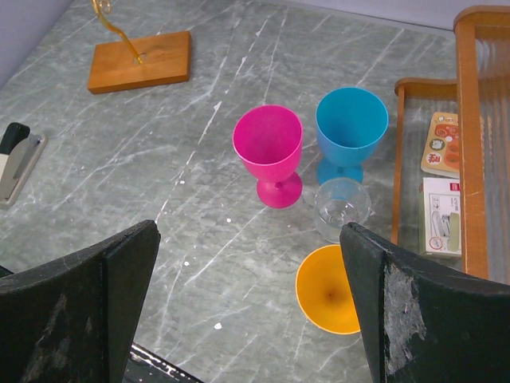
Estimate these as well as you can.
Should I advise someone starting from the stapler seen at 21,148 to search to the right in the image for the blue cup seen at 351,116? yes
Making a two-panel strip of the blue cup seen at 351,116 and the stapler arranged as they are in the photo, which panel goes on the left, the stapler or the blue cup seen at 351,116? the stapler
